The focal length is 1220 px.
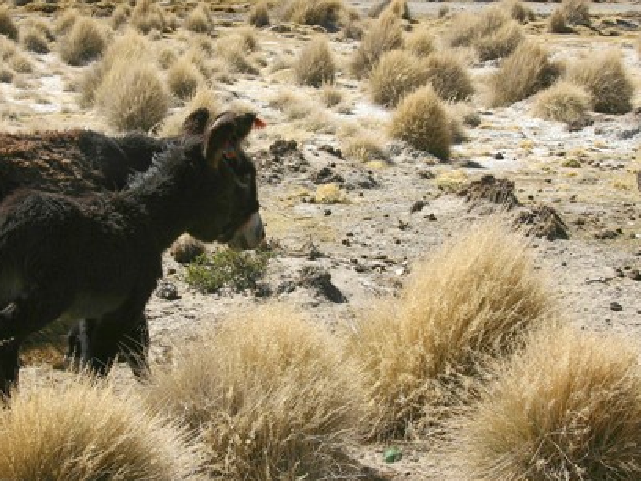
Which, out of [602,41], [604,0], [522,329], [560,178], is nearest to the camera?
[522,329]

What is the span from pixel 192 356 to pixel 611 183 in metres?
9.26

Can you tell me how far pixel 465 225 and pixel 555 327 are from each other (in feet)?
13.8

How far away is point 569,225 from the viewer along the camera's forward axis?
1250 cm

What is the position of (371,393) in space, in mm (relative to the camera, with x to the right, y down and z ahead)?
(298, 899, 7222)

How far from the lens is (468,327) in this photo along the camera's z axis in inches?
294

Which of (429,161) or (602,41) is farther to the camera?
(602,41)

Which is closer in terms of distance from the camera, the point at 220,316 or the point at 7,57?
the point at 220,316

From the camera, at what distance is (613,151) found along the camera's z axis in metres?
16.7

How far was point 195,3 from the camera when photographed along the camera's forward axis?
1315 inches

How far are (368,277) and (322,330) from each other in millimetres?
3456

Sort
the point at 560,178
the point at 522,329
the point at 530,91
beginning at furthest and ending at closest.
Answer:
the point at 530,91 > the point at 560,178 > the point at 522,329

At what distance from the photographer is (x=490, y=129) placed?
18335mm

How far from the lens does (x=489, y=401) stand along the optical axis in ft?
21.7

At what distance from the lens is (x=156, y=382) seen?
638 cm

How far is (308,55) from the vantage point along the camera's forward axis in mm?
21704

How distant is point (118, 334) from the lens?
637 centimetres

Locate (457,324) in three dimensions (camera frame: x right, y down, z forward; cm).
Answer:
(83, 51, 746)

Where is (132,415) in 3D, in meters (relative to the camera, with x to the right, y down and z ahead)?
(-0.83, 0.78, 5.41)

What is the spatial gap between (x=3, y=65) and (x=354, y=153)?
8.27 m

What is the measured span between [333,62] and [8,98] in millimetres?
6159

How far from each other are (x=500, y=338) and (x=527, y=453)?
1.44 metres

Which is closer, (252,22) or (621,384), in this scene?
(621,384)
